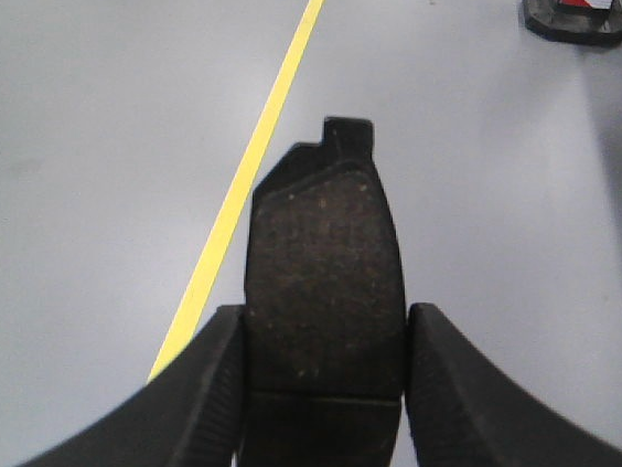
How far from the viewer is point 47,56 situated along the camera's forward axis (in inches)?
58.95

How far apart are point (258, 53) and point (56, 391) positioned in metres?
1.299

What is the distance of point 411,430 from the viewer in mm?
115

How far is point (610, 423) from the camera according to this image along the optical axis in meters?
1.093

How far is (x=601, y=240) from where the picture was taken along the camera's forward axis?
141.9cm

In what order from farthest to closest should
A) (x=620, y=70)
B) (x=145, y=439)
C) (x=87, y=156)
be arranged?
(x=620, y=70)
(x=87, y=156)
(x=145, y=439)

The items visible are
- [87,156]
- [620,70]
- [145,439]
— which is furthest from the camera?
[620,70]

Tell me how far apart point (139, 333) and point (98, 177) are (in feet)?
1.204

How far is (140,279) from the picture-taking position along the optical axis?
1391 mm

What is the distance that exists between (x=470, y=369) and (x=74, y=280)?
1.409 m

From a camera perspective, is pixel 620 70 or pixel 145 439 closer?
pixel 145 439

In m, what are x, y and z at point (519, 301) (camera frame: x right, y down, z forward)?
(0.514, 0.168, 1.340)

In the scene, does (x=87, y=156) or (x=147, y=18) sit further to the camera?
(x=147, y=18)

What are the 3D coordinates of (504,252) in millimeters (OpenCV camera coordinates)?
(494, 48, 1383)

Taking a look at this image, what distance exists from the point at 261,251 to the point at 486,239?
1322mm

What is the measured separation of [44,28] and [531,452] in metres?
1.876

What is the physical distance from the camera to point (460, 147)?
4.701 feet

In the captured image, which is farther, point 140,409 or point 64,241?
point 64,241

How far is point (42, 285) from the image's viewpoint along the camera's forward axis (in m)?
1.364

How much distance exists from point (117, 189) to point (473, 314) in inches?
35.05

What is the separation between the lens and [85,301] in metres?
1.349

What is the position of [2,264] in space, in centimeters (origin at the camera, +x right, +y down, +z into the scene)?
(-78.0, 7.7, 142.0)

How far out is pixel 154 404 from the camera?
80 mm
